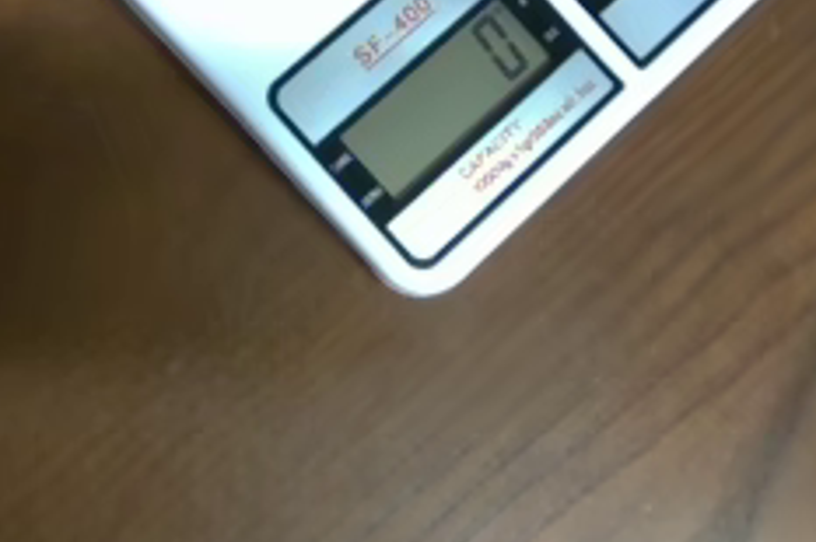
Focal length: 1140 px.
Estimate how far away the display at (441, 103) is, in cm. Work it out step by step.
Physical span ~ 5.1 cm
Edges: (369, 167), (527, 28)
Span in pixels = sqrt((527 - 369)**2 + (167 - 28)**2) = 210 px
Depth = focal length * physical span / span in pixels = 1140 * 5.1 / 210 = 27.7 cm
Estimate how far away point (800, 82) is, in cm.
29.0
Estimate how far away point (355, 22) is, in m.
0.266
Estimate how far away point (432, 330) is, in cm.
27.2
